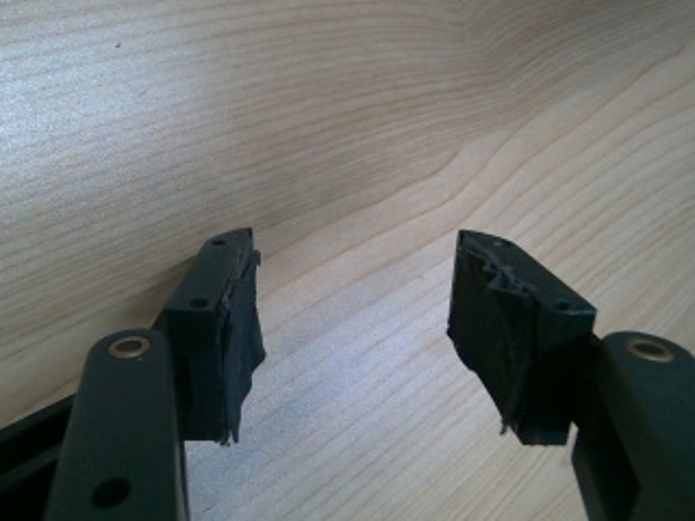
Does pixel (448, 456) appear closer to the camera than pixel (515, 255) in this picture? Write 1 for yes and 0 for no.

0

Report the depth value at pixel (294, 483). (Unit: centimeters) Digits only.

12.5

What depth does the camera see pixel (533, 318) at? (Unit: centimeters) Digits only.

7.6

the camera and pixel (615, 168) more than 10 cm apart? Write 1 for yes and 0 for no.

1

